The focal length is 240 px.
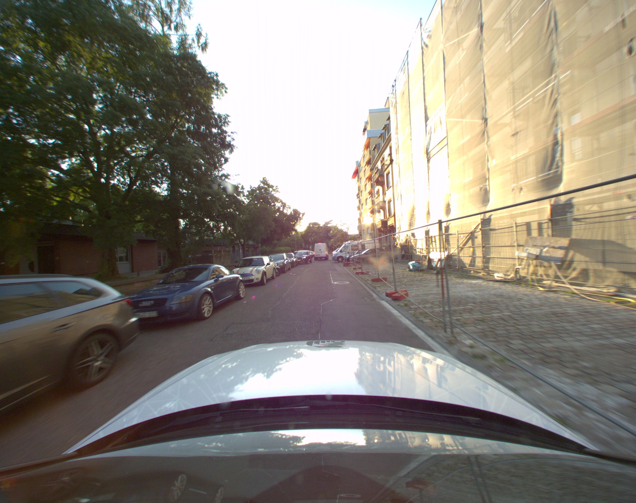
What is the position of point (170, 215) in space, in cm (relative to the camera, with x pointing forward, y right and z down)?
(1376, -878, -199)

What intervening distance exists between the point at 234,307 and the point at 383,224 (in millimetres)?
27073

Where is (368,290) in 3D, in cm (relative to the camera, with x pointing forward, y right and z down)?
(914, 177, 153)

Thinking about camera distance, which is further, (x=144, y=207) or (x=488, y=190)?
(x=488, y=190)

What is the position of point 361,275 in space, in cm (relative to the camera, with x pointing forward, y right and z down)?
(1383, 229, 148)

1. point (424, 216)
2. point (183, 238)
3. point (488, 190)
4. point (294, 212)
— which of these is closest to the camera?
point (488, 190)

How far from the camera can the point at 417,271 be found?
13.4 meters

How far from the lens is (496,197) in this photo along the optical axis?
1167cm

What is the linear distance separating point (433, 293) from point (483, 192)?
836 centimetres

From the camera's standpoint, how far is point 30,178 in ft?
28.4

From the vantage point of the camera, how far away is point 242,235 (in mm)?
23164

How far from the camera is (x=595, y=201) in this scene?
21.4 ft

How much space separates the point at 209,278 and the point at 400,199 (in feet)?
62.5

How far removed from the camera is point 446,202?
16.1 metres

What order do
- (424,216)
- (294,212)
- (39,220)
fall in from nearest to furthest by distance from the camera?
(39,220) → (424,216) → (294,212)

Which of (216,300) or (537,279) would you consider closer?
(216,300)

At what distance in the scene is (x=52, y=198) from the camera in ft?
31.9

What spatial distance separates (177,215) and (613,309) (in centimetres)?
1772

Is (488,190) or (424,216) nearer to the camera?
(488,190)

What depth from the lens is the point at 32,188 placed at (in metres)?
9.64

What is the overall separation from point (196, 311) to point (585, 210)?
402 inches

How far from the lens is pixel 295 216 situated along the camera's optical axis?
37.1 m

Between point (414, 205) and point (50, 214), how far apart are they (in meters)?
21.5
